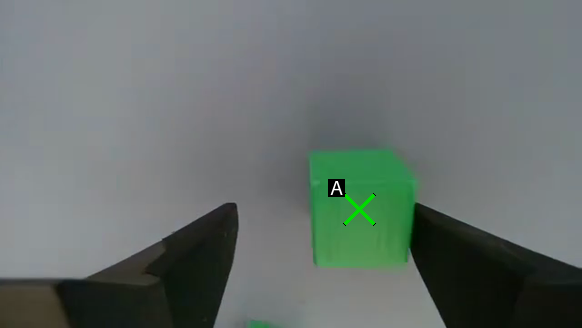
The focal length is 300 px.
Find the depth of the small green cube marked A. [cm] 8.8 centimeters.
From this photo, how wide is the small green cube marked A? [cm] 3.1 centimeters.
